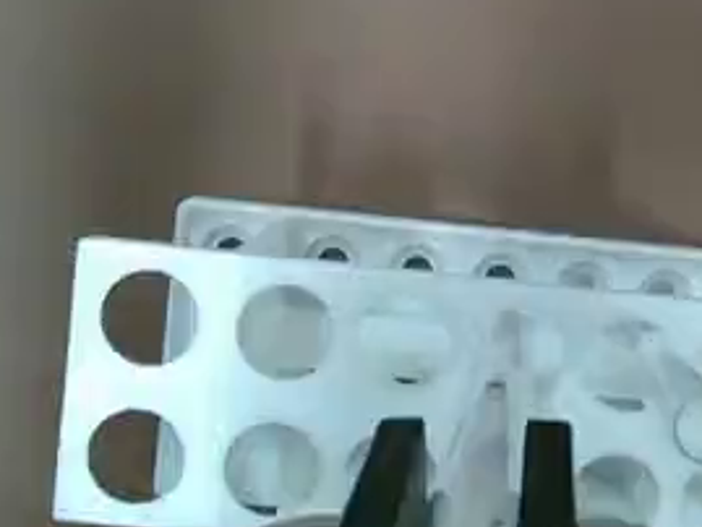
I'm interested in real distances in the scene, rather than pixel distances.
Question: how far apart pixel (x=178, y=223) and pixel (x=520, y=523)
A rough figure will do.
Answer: 22 cm

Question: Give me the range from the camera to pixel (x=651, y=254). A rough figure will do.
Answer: 33 cm

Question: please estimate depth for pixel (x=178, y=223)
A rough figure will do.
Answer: 34 cm

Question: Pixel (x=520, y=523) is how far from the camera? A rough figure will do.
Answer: 13 cm

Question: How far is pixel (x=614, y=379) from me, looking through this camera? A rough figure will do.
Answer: 24 cm

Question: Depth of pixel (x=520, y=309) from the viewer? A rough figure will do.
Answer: 24 cm

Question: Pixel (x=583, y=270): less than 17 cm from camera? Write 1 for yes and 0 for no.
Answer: 0

